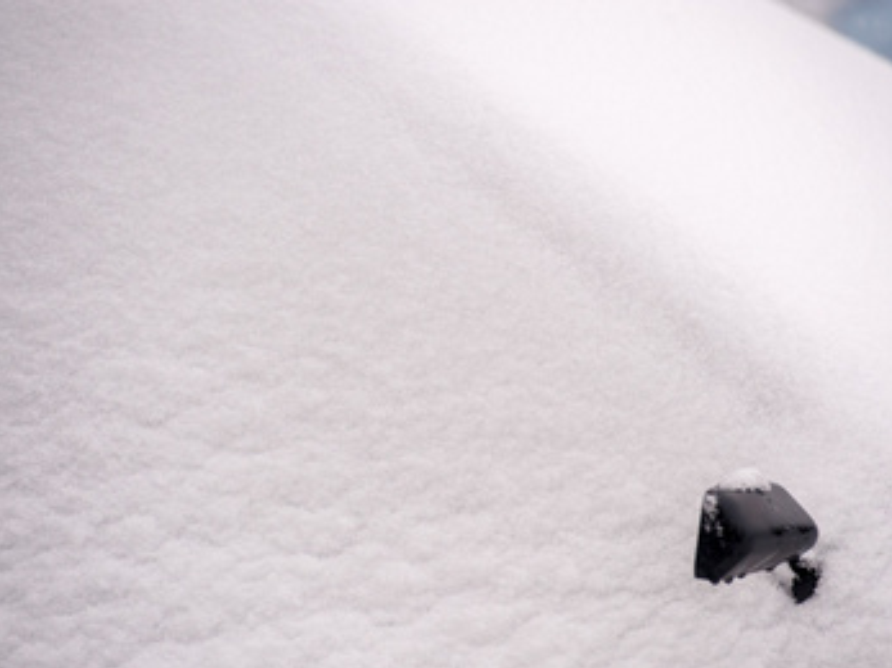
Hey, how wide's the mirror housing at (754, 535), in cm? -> 15.0
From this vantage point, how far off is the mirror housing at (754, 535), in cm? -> 92.7
